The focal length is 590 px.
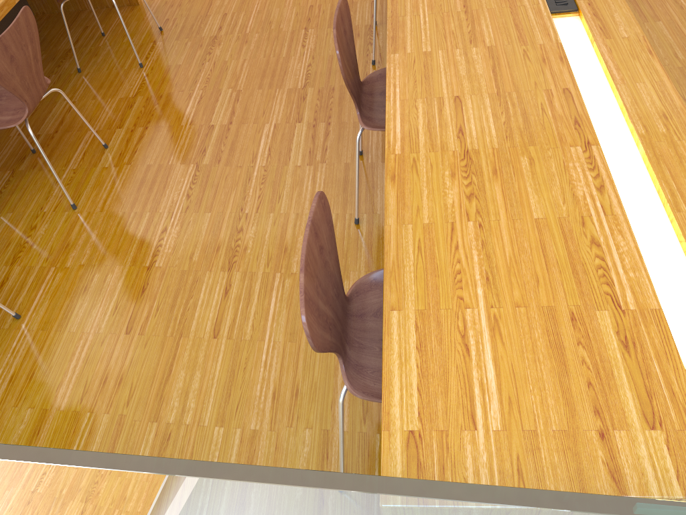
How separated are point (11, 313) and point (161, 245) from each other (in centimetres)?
56

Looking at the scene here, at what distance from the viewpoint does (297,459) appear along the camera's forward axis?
5.35 ft

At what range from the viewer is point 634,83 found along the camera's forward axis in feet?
5.21

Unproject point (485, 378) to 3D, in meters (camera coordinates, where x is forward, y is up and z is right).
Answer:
(1.06, -0.21, 0.25)

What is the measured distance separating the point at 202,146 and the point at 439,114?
1397 mm

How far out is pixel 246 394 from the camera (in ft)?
5.86

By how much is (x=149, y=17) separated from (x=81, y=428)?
108 inches

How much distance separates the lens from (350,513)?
847 mm

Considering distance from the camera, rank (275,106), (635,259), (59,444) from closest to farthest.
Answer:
(635,259) → (59,444) → (275,106)

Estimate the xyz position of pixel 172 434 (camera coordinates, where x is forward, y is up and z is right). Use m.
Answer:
(1.73, -0.51, -0.50)

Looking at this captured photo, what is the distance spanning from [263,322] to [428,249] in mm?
849

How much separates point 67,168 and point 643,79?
91.4 inches

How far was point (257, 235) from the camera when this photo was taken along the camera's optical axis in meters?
2.24

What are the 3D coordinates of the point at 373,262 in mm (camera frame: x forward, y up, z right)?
(2081, -18, 107)

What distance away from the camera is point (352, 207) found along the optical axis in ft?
7.49

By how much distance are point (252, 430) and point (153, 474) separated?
89 centimetres

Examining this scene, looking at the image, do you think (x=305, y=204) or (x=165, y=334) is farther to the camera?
(x=305, y=204)

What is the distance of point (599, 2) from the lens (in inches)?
74.8

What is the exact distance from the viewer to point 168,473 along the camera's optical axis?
0.83 meters

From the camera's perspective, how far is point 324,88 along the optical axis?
2.87 m

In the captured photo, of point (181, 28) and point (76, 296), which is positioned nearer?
point (76, 296)

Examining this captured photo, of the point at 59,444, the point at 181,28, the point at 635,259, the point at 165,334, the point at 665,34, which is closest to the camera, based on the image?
the point at 635,259

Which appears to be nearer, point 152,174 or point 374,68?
point 152,174
